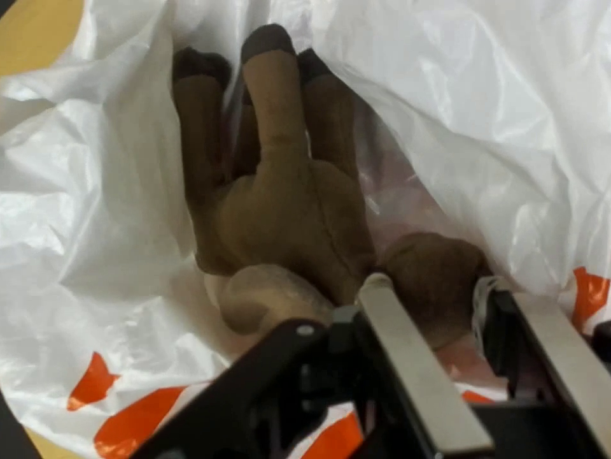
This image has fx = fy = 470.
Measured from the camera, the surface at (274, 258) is 19.1 cm away.
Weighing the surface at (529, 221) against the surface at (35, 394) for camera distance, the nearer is the surface at (529, 221).
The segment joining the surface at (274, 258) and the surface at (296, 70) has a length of 9.2 cm.
